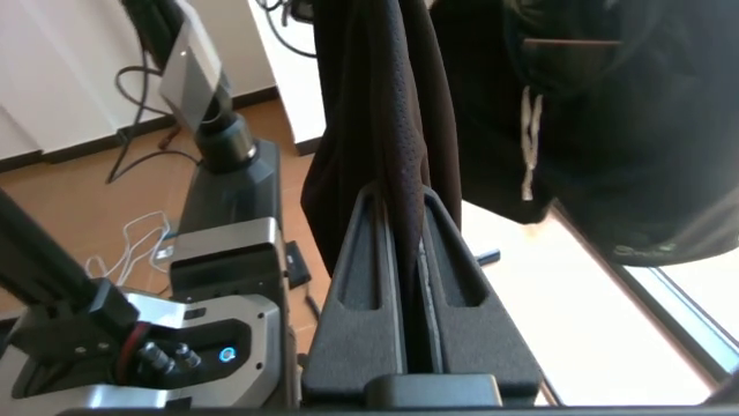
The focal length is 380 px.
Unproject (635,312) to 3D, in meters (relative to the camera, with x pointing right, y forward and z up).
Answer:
(0.860, 1.168, -0.327)

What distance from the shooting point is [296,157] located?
2.100m

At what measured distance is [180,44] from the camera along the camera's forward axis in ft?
1.484

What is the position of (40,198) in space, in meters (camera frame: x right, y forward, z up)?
(-2.101, 2.384, 0.075)

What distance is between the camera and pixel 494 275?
4.491ft

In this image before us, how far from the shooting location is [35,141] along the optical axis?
2.640m

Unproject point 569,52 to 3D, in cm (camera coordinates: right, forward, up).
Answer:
(27.0, 48.5, 20.8)

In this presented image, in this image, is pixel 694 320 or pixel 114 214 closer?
pixel 694 320

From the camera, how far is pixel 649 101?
449 millimetres

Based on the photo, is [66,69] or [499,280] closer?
[499,280]

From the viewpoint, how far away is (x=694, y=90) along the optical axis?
0.424 meters

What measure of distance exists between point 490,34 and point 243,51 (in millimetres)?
2328

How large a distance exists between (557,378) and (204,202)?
3.548 feet

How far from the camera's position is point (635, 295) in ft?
3.942

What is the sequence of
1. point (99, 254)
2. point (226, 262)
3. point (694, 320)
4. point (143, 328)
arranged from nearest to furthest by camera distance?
point (143, 328), point (226, 262), point (694, 320), point (99, 254)

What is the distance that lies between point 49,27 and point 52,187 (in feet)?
3.279

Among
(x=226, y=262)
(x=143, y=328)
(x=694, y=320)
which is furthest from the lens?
(x=694, y=320)

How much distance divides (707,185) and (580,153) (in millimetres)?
152

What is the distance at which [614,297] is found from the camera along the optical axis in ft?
3.986

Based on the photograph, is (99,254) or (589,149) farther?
(99,254)

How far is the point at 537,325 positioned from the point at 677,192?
2.714ft

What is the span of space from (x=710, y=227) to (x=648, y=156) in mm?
146

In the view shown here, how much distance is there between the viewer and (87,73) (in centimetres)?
241.0
